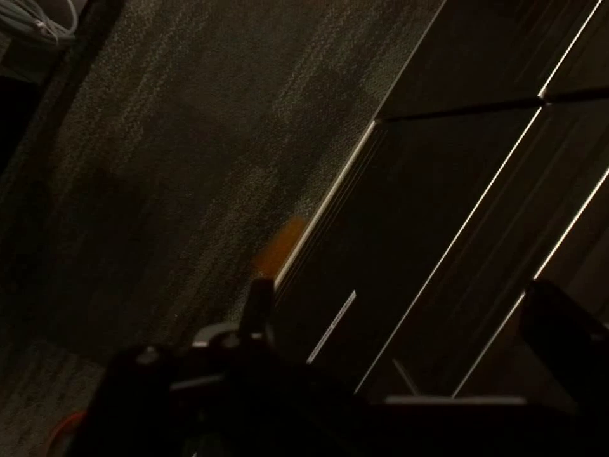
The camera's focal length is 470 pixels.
How far is the surface at (366, 92) from the surface at (115, 256)?
a) 97.6 inches b) 48.3 inches c) 197.5 inches d) 23.9 inches
-> d
please estimate depth for the surface at (115, 256)
a) 37.3 inches b) 19.1 inches
-> a
Guess how far the surface at (114, 256) is from the lens.
a) 18.1 inches b) 37.3 inches
-> b
Tell me the distance from the camera to the surface at (366, 92).
a) 60.6 inches b) 37.1 inches c) 99.2 inches
-> b
Quick check: how far is the surface at (248, 256) from the surface at (24, 296)?
a) 17.7 inches b) 9.2 inches
-> a
Could you estimate how far the surface at (189, 53) is from the camera?
a) 138.6 inches b) 17.5 inches c) 69.6 inches d) 34.9 inches
-> d
Camera-to-surface at (51, 270) range?
a) 37.0 inches b) 22.7 inches c) 60.2 inches d) 13.9 inches
-> a
